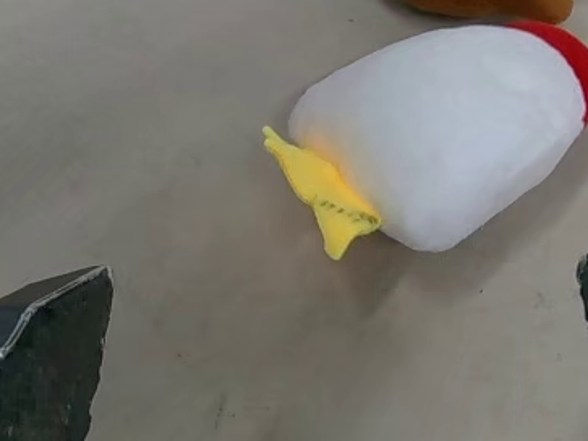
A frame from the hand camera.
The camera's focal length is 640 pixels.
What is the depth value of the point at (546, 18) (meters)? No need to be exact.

about 0.24 meters

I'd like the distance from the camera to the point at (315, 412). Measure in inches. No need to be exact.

about 6 inches

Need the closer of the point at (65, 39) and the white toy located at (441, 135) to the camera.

the white toy located at (441, 135)

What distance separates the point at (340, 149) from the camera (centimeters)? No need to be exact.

about 19 centimeters

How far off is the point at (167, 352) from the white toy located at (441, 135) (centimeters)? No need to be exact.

about 10 centimeters

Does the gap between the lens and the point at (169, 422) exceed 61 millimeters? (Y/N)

Y

